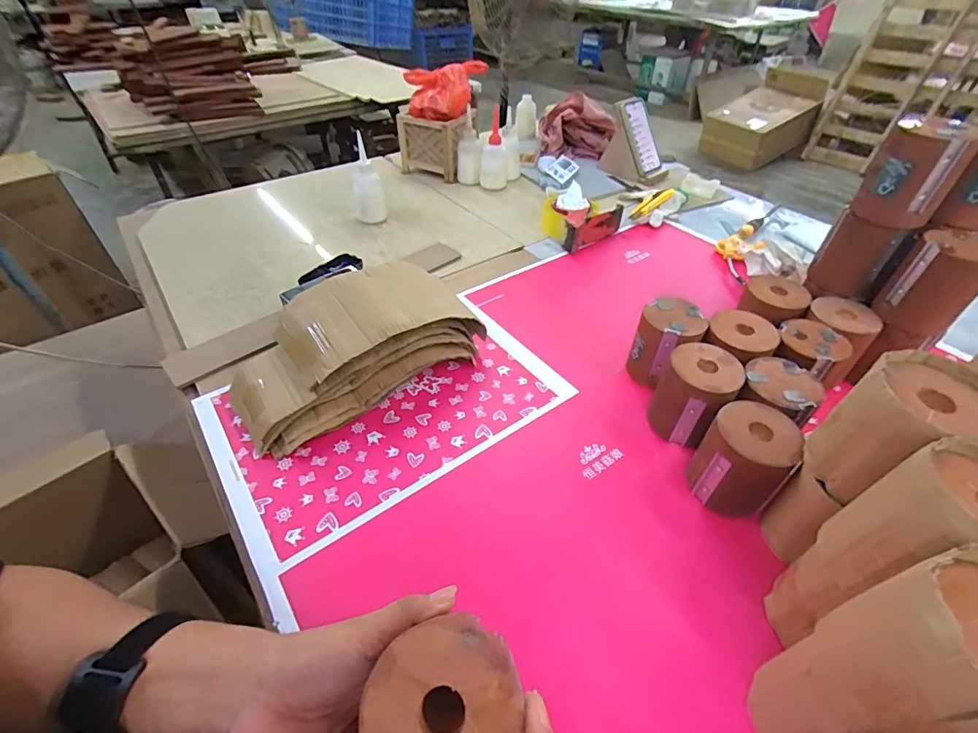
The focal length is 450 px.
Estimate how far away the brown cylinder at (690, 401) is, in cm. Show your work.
Opposite edges: (720, 347), (665, 440)
True size ≈ 12.8 cm
Size in the image = √((720 - 665)² + (440 - 347)²) = 108 px
Depth = focal length × true size / size in the image = 450 × 12.8 / 108 = 53.3 cm
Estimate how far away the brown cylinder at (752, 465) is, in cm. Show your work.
Opposite edges: (774, 408), (713, 512)
True size ≈ 12.5 cm
Size in the image = √((774 - 713)² + (512 - 408)²) = 121 px
Depth = focal length × true size / size in the image = 450 × 12.5 / 121 = 46.5 cm
